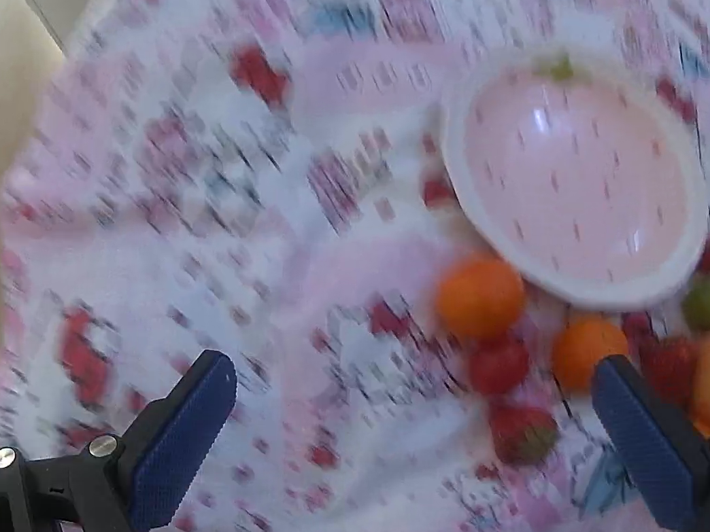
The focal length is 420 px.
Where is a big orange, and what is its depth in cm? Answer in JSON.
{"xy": [479, 298], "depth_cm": 19.0}
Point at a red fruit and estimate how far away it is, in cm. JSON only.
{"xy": [498, 365], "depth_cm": 19.4}
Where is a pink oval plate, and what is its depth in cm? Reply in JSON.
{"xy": [570, 166], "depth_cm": 27.2}
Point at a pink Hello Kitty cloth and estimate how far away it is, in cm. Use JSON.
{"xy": [226, 175], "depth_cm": 22.7}
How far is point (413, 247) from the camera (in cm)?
22.3
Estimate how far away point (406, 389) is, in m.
0.20
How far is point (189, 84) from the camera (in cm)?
22.7
